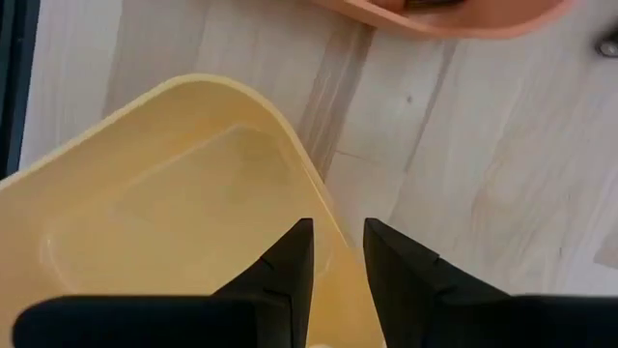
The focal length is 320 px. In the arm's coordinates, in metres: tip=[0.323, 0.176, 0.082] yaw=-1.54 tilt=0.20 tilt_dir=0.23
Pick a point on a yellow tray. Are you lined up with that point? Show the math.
Yellow tray: at (147, 212)
Where the gripper would land: (334, 182)
Offset right in the picture ≈ -0.112 m
Offset up in the picture ≈ -0.017 m
Picture right, in the arm's axes = (cos(yaw), sin(yaw)) = (cos(-1.54), sin(-1.54)) = (0.031, -1.000)
Picture up, in the arm's axes = (-sin(yaw), cos(yaw)) = (1.000, 0.031)
Move = offset right × picture right + offset up × picture up = -0.112 × (0.031, -1.000) + (-0.017) × (1.000, 0.031) = (-0.020, 0.111) m
Goal = tip + move = (0.323, 0.176) + (-0.020, 0.111) = (0.303, 0.287) m
Length of the move = √((-0.020)² + 0.111²) = 0.113 m
Lined up (within 0.02 m)? 0.113 ≥ 0.02, so no
